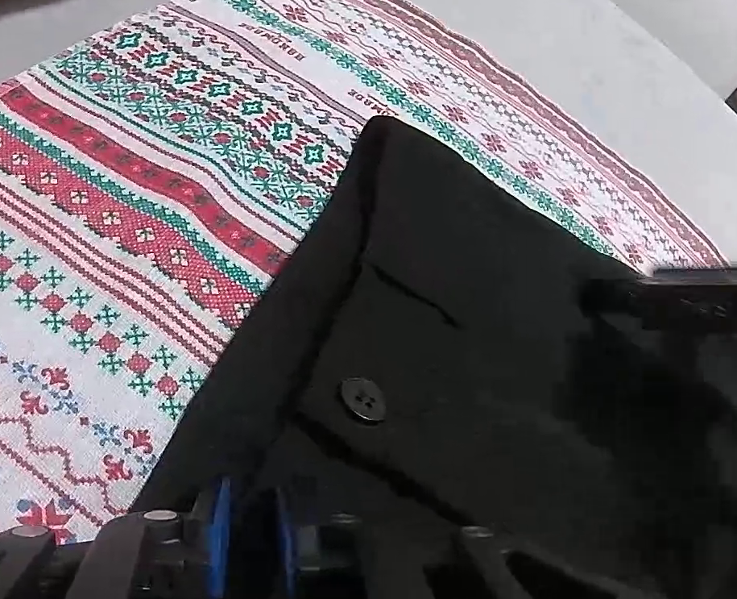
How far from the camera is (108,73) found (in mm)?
241

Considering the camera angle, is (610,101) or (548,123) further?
(610,101)

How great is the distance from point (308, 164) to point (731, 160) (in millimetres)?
803

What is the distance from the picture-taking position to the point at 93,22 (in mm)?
256

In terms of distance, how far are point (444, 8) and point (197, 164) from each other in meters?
0.366

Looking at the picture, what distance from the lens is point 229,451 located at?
153 mm

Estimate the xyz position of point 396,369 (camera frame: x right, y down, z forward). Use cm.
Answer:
(1.0, 2.3, 19.7)

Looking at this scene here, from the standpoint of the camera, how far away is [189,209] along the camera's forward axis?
0.211 meters

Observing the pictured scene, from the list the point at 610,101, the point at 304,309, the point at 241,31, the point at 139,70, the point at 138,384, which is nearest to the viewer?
the point at 138,384

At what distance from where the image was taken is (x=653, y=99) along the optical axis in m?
0.707

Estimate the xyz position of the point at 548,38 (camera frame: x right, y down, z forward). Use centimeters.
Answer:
(21.3, -29.3, 61.1)

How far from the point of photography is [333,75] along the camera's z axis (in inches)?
12.62

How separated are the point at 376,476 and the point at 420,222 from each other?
11.8cm

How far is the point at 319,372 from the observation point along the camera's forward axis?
0.182 metres

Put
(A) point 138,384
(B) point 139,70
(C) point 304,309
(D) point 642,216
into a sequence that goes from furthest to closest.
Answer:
1. (D) point 642,216
2. (B) point 139,70
3. (C) point 304,309
4. (A) point 138,384

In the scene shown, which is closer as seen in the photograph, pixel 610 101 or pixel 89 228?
pixel 89 228

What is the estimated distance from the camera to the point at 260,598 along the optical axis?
0.129 m

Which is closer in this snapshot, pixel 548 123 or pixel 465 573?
pixel 465 573

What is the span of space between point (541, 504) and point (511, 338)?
0.236 ft

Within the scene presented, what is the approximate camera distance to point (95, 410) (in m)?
0.153

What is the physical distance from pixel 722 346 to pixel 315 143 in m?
0.270

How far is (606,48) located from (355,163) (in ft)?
2.157

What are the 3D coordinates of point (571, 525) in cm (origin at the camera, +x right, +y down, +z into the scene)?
(7.3, 7.5, 18.9)
